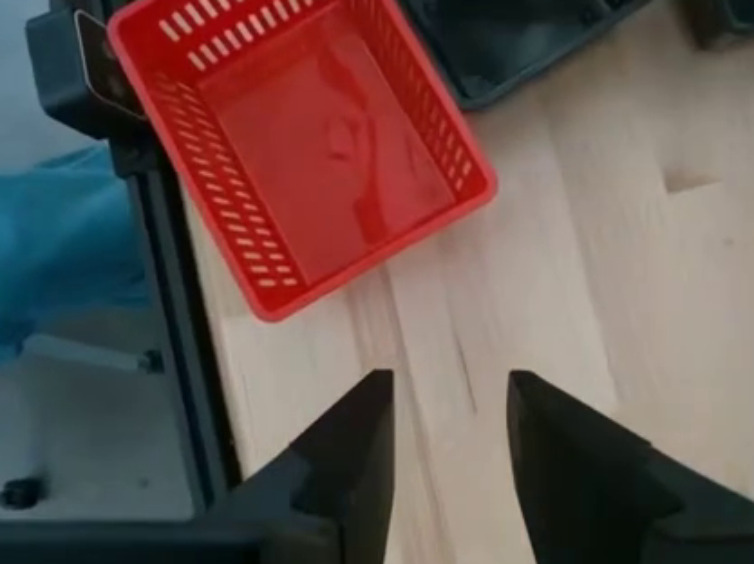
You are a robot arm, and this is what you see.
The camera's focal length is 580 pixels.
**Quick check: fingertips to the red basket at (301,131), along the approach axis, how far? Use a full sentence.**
The fingertips would come level with the red basket at (301,131) after a forward move of 21.9 cm.

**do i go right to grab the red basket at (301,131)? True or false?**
false

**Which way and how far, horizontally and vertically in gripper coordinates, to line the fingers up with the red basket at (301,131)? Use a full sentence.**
To center the red basket at (301,131) on the tool axis, the gripper moves 6.3 cm left and 2.9 cm up.

